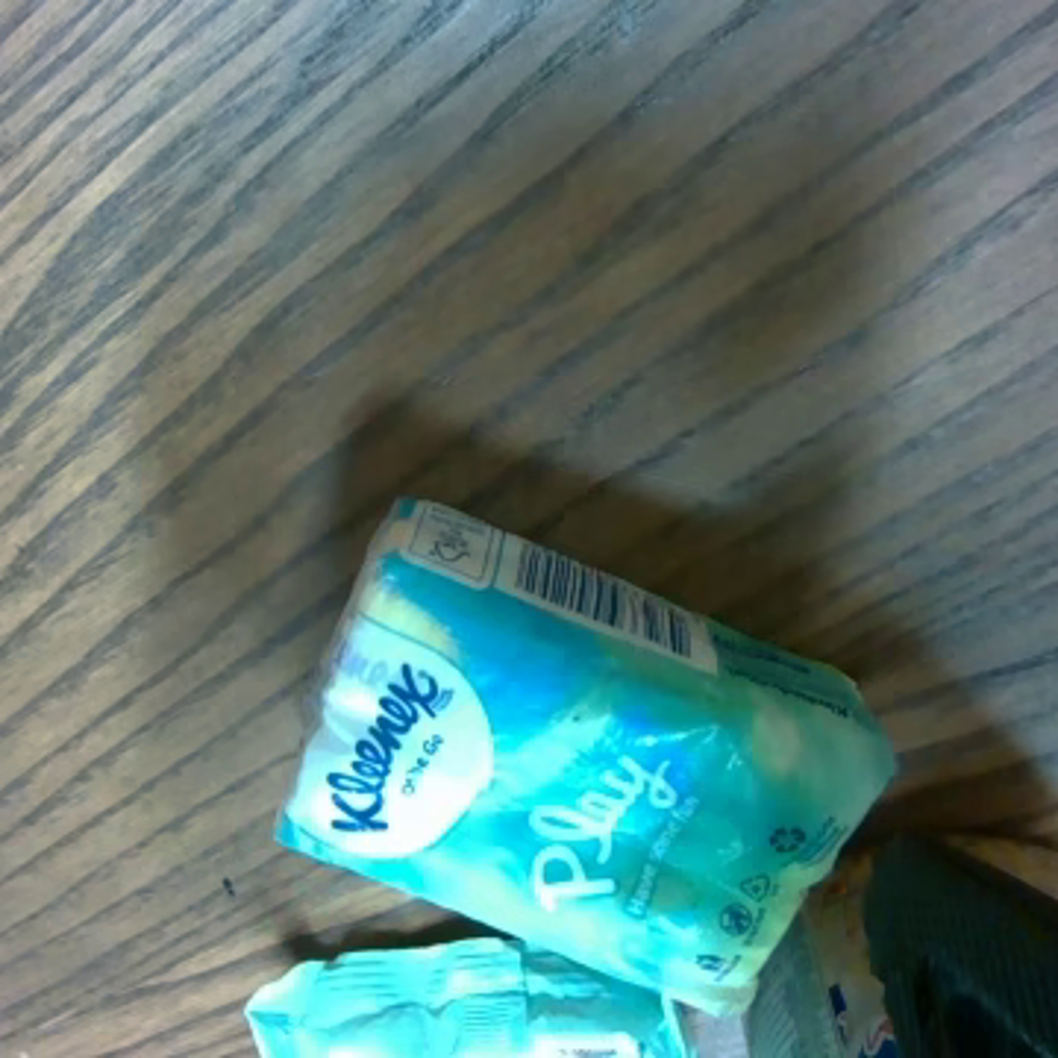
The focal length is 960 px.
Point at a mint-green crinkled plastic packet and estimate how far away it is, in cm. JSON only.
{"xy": [589, 768], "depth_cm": 12.7}
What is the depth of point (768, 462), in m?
0.136
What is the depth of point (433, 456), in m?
0.143
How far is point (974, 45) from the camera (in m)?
0.113
